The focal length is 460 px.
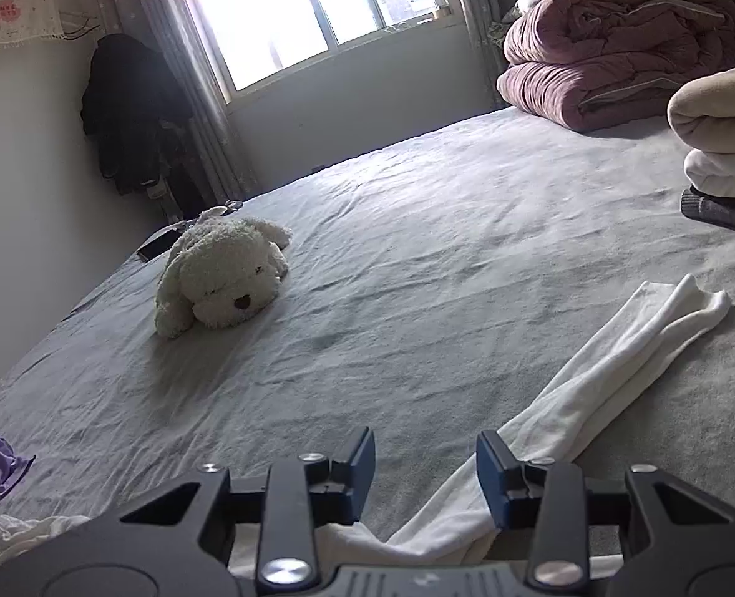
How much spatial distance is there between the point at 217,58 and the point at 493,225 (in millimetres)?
2646

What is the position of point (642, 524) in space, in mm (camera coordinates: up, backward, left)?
(-36, -58, -43)

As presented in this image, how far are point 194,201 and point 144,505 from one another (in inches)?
112.97

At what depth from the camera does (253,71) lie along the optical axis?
2563 millimetres

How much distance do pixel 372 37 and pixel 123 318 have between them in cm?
211.2

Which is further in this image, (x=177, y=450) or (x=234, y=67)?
(x=234, y=67)

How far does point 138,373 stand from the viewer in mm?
549

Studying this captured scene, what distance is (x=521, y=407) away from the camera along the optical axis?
0.249 metres

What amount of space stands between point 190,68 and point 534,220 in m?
2.501

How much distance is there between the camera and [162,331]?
60.6 cm

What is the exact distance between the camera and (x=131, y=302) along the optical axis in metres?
0.990

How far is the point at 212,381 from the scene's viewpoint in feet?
1.457

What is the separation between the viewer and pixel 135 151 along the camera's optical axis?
2233 millimetres

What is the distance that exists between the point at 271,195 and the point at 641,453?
1508 mm

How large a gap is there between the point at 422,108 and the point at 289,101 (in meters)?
0.757

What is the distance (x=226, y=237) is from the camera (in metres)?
0.549

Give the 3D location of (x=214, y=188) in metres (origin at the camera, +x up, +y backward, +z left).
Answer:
(0.655, -2.615, 0.920)

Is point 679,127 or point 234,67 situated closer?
point 679,127

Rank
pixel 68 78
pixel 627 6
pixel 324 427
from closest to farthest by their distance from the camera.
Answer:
pixel 324 427 < pixel 627 6 < pixel 68 78

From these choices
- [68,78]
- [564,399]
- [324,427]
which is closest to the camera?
[564,399]

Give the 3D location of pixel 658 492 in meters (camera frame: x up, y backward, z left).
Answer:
(-0.035, -0.066, -0.052)

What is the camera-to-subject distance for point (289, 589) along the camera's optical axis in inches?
2.06

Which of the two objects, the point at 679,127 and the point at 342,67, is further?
the point at 342,67
